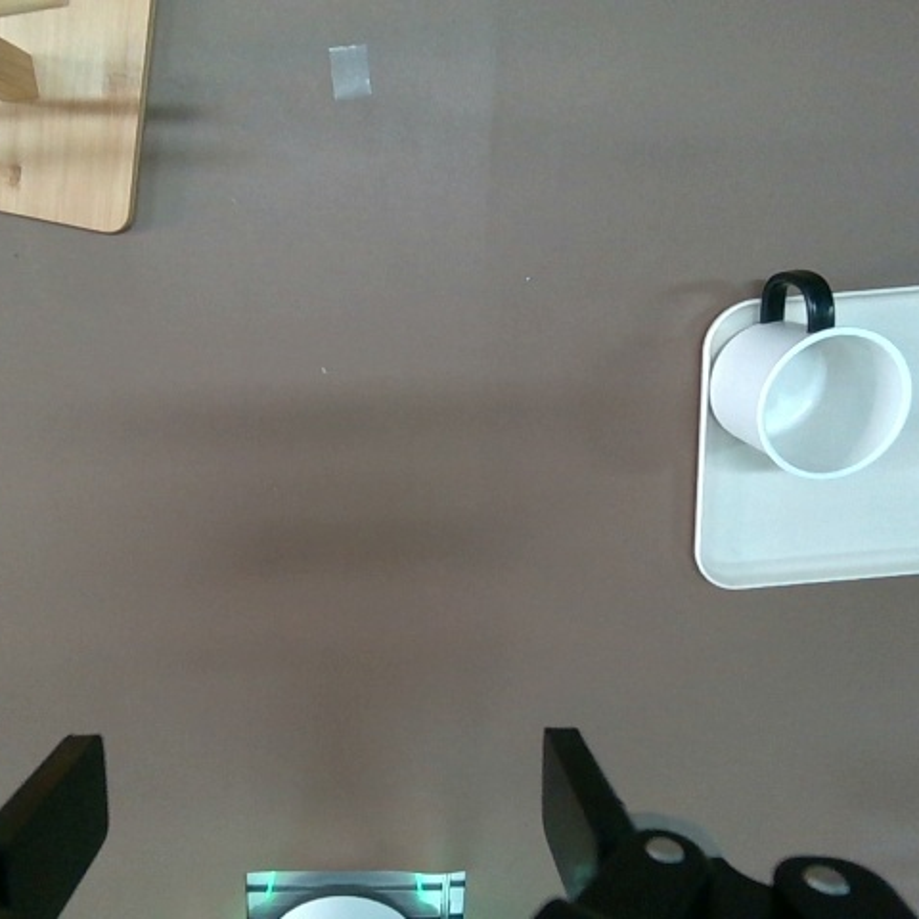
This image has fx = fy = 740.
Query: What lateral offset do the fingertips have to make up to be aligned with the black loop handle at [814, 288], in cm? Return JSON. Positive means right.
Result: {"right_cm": 27.8}
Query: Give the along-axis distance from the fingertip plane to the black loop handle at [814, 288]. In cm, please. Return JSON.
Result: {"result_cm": 30.0}
